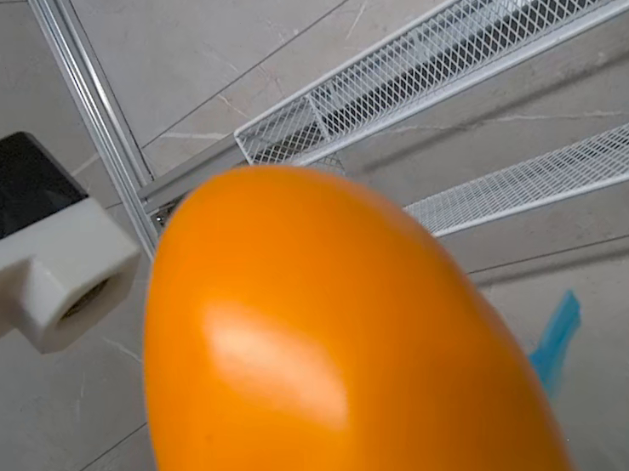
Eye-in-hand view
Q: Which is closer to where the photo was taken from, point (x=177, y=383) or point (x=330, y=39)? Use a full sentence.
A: Weighing point (x=177, y=383) against point (x=330, y=39) for camera distance, the nearer is point (x=177, y=383).
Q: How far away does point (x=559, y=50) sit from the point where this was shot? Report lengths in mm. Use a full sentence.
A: The range from the camera to point (x=559, y=50) is 411 millimeters.
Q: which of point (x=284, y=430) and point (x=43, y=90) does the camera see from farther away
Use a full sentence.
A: Depth comparison of point (x=284, y=430) and point (x=43, y=90): the farther is point (x=43, y=90).
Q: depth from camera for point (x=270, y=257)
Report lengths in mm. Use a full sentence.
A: The z-distance from the camera to point (x=270, y=257) is 71 millimeters.
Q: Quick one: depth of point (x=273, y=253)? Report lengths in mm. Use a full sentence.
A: Relative to the camera, point (x=273, y=253) sits at a depth of 72 millimeters.
